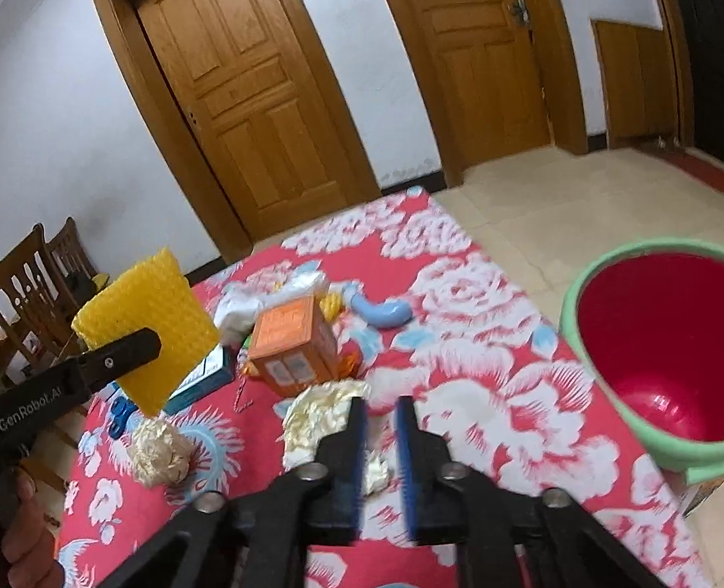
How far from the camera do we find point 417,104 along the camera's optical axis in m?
1.48

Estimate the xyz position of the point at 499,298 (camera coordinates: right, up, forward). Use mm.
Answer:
(107, -2, 247)

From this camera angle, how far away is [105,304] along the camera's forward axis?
0.488 ft

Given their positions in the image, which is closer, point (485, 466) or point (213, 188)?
point (485, 466)

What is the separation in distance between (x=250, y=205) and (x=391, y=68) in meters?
1.16

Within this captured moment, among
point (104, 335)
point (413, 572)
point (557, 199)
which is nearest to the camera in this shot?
point (413, 572)

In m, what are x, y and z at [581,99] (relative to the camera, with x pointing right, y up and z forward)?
(1.246, 1.175, 1.419)

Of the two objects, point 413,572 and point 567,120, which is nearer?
point 413,572

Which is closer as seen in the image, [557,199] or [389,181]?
[557,199]

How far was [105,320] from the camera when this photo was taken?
147 mm

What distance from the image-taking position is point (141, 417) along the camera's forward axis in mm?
301

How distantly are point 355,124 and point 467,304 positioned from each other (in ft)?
5.02

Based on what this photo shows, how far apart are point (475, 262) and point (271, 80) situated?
1.78 metres

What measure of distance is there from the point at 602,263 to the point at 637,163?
6.266 ft

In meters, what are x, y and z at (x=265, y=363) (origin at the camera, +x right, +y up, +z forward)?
(-0.059, -0.041, 0.195)

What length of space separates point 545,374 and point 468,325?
7.1cm

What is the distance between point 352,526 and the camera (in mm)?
62

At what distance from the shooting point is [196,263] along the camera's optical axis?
6.185ft

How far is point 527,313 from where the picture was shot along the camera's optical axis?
0.23 metres

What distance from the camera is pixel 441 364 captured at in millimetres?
221

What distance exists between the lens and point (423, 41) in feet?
4.20

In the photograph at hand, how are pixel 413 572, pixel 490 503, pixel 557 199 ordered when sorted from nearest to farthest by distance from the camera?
pixel 490 503
pixel 413 572
pixel 557 199

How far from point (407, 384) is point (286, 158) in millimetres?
1860
